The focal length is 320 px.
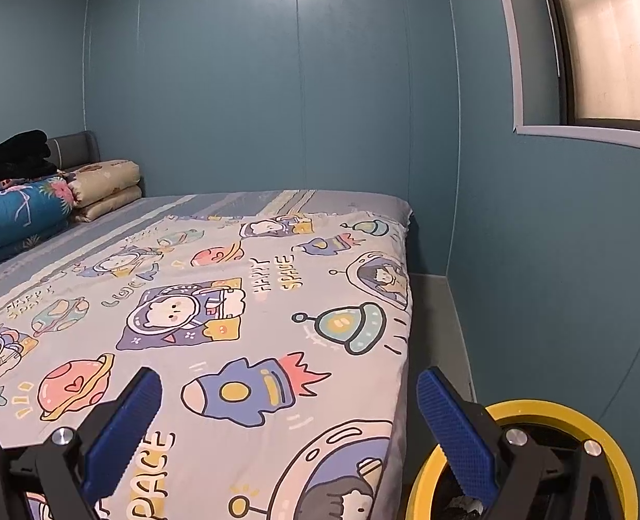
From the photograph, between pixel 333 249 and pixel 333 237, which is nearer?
pixel 333 249

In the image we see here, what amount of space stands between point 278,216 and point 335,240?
0.328 metres

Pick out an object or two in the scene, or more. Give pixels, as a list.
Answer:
- window (627,36)
- yellow-rimmed bin (602,439)

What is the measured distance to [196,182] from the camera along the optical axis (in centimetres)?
193.8

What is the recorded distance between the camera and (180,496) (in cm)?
24.3

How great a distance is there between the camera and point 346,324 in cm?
56.4

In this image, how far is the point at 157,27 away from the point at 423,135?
190.3 cm

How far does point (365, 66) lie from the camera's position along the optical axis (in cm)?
147.6

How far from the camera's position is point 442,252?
1.770 meters

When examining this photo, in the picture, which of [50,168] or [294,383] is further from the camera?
[50,168]

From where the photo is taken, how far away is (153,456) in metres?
0.289

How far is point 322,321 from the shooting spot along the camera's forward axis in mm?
575

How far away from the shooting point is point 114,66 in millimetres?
1708

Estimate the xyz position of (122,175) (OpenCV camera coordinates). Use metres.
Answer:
(-1.292, -0.585, 1.761)

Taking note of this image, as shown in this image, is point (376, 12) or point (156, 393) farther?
point (376, 12)

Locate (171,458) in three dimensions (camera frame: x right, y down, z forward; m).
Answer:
(-0.171, 0.234, 0.290)

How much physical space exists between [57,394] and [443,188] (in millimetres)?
1809

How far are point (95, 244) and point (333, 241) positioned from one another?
3.209 feet
